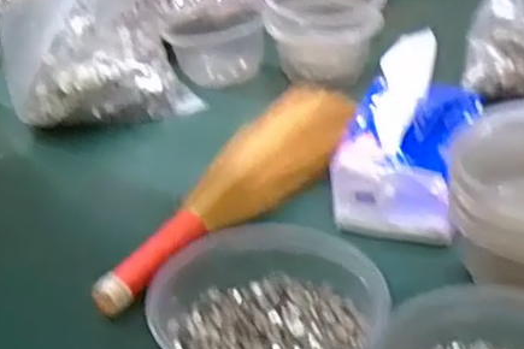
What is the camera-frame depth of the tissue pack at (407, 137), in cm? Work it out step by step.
Edges: (430, 30), (381, 238)
Physical size across the view ≈ 16.7 cm
Size in pixels = √((430 - 381)² + (238 - 30)²) = 214 px
Focal length ≈ 790 px
Distance from the camera = focal length · physical size / size in pixels = 790 · 16.7 / 214 = 61.6 cm
